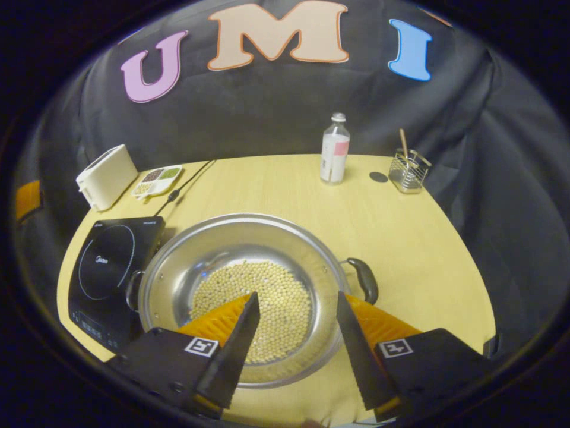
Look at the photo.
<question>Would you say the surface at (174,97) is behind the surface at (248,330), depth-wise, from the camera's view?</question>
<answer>Yes.</answer>
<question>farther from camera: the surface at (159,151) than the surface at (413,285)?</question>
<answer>Yes.</answer>
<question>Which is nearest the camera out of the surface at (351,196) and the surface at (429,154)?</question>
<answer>The surface at (351,196).</answer>
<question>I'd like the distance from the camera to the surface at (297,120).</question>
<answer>Approx. 49.8 cm.</answer>
